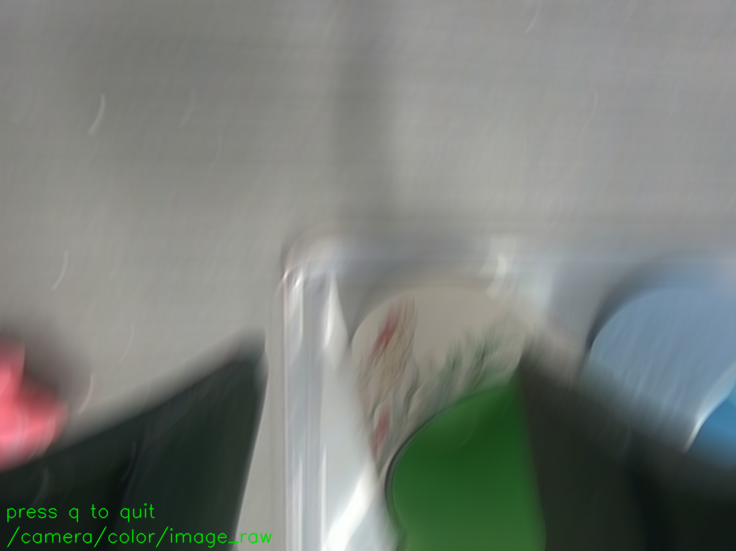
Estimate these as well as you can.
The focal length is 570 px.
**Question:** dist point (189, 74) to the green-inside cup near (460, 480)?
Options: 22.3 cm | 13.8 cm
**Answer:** 22.3 cm

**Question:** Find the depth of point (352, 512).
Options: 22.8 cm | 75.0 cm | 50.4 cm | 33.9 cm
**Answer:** 33.9 cm

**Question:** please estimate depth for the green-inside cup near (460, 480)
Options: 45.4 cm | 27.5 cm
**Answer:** 27.5 cm

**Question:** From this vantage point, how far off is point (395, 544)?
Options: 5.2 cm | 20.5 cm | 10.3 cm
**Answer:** 20.5 cm

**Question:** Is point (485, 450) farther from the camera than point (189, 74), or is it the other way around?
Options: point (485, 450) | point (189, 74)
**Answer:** point (485, 450)

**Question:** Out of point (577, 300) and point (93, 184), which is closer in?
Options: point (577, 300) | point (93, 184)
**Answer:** point (93, 184)

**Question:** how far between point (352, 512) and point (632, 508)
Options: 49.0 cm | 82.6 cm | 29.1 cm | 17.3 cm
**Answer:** 29.1 cm

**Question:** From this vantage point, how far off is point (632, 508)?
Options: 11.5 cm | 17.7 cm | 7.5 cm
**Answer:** 7.5 cm

